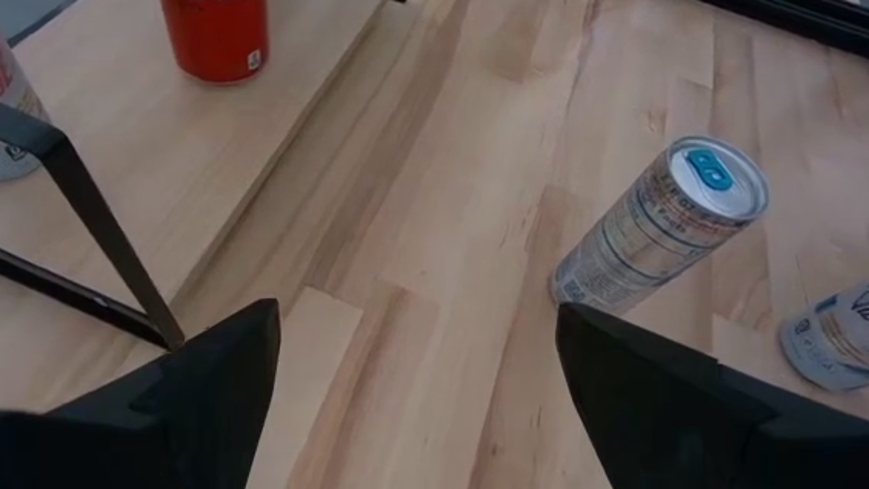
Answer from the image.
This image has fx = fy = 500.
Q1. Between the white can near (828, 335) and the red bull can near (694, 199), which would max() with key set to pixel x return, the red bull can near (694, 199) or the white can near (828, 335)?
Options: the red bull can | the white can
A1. the white can

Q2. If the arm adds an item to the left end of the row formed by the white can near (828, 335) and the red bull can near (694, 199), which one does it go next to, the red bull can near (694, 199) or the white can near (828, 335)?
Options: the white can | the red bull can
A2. the red bull can

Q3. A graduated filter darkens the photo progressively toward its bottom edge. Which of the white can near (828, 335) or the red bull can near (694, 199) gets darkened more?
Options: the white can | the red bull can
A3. the white can

